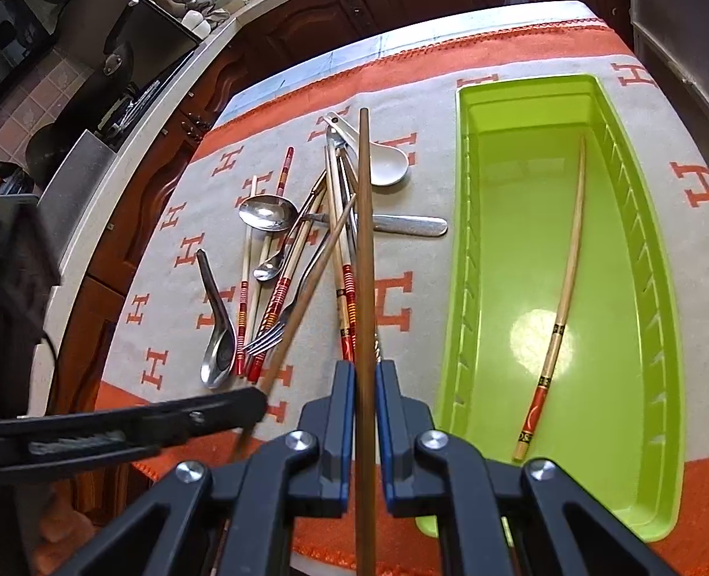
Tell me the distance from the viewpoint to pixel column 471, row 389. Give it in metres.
It's 0.185 m away.

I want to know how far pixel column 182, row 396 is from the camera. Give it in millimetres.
The camera is 296 mm from pixel column 182, row 396.

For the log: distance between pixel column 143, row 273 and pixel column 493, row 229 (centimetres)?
Somewhere around 45.3 cm.

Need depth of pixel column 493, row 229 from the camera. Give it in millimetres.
About 225 mm.

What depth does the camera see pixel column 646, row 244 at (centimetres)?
Roughly 14.3 cm.

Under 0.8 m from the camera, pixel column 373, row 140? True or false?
true

